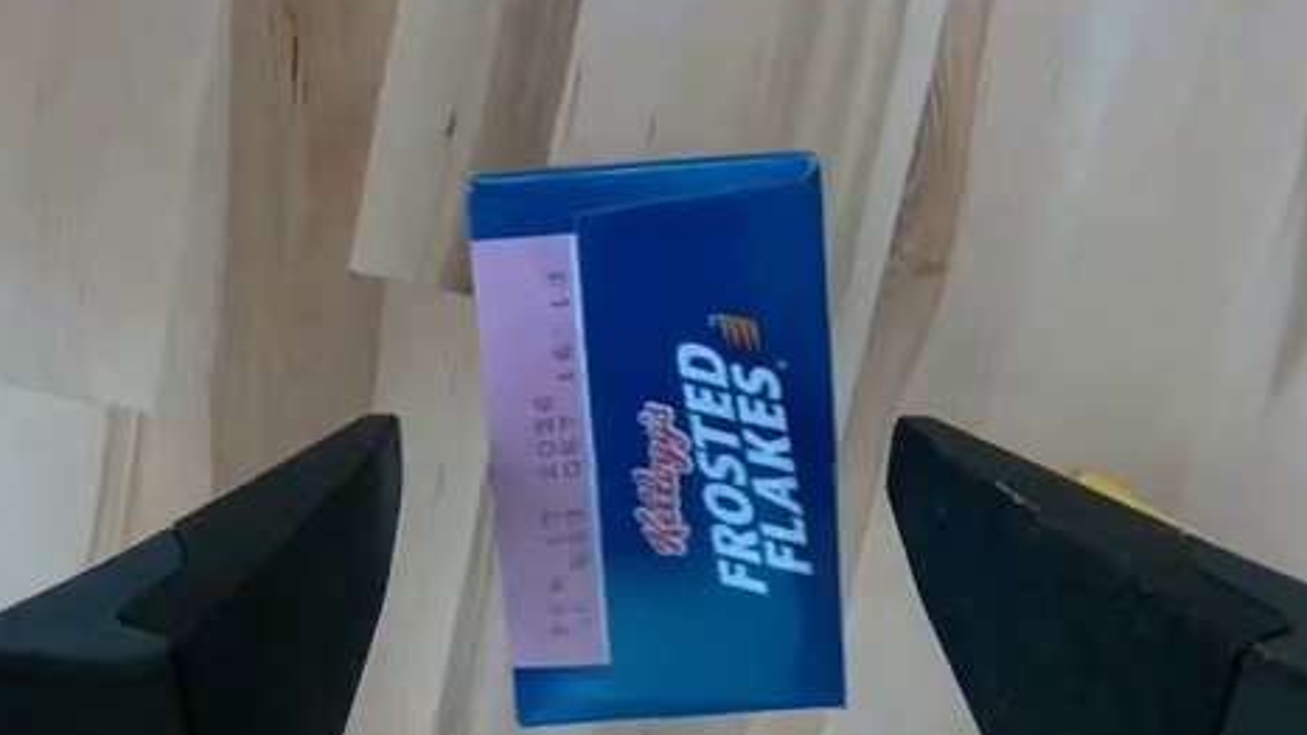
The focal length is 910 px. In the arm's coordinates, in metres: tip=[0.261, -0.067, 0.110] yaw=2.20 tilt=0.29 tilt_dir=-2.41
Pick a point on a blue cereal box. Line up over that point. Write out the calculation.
Blue cereal box: at (646, 265)
Where the gripper would land: (659, 460)
Error right in the picture ≈ -0.001 m
Error up in the picture ≈ 0.024 m
Picture right, in the arm's axes = (cos(yaw), sin(yaw)) = (cos(2.20), sin(2.20)) = (-0.589, 0.808)
Picture up, in the arm's axes = (-sin(yaw), cos(yaw)) = (-0.808, -0.589)
Move = error right · picture right + error up · picture up = -0.001 · (-0.589, 0.808) + 0.024 · (-0.808, -0.589) = (-0.019, -0.015) m
Target = tip + move = (0.261, -0.067) + (-0.019, -0.015) = (0.242, -0.082) m
Distance to move = √((-0.019)² + (-0.015)²) = 0.024 m
Already lined up (within 0.02 m)? 0.024 ≥ 0.02, so no
